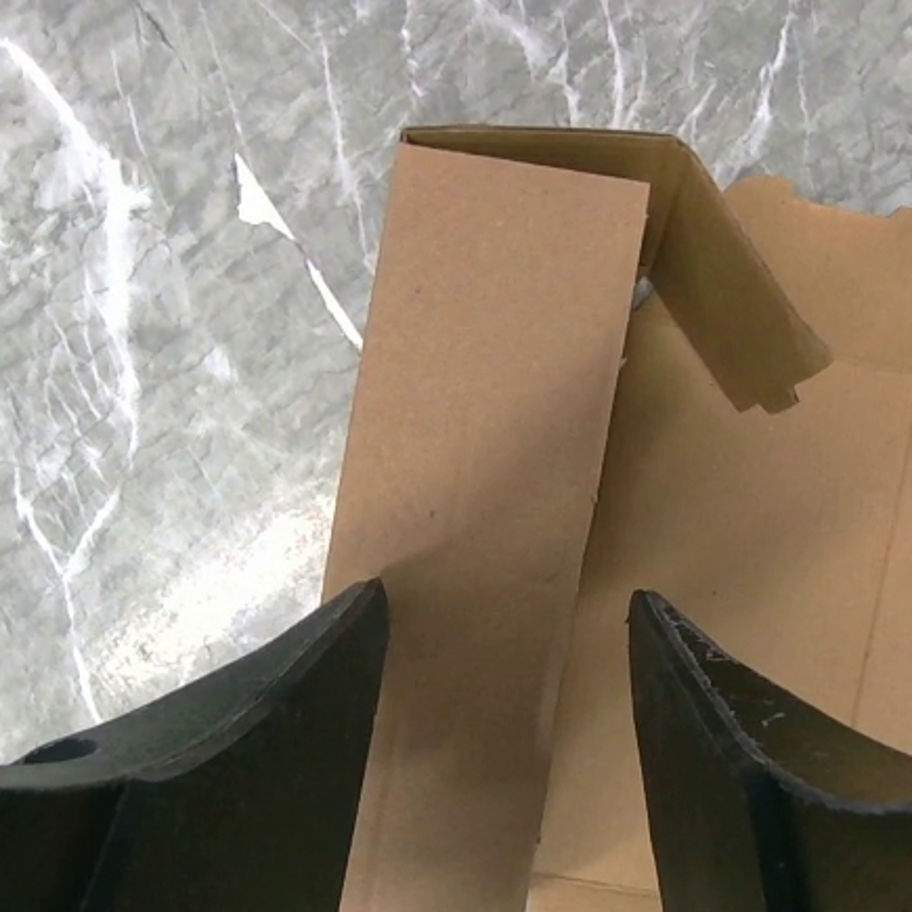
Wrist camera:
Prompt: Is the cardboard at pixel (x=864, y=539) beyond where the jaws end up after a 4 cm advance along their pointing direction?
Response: Yep

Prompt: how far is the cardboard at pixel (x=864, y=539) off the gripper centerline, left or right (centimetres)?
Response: 10.5 cm to the right, more or less.

